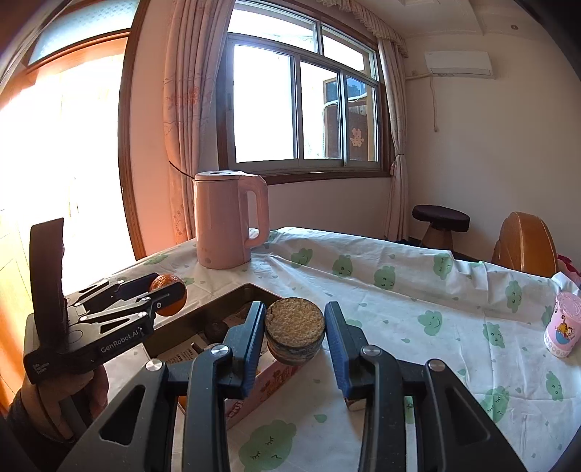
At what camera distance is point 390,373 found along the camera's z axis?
0.203 feet

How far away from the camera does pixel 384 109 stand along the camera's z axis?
6.031 feet

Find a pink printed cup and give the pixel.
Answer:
(561, 329)

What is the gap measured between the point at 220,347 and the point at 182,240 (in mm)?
1070

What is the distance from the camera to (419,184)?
2118 mm

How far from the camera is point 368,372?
0.069m

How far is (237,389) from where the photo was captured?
6.3cm

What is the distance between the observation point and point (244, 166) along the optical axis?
4.086 ft

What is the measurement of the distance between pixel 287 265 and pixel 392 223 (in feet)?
6.674

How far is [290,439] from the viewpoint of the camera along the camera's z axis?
156mm

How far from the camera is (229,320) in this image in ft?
1.070

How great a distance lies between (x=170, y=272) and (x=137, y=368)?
0.920 feet

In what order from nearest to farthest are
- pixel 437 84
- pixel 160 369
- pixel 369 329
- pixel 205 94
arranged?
pixel 160 369 → pixel 369 329 → pixel 205 94 → pixel 437 84

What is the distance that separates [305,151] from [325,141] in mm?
257

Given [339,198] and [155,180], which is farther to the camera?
[339,198]

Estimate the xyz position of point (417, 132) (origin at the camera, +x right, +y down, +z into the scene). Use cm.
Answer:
(137.5, -130.3, 193.4)

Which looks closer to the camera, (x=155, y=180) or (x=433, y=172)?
(x=155, y=180)

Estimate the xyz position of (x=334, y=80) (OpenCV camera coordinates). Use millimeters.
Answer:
(361, -1479, 1500)
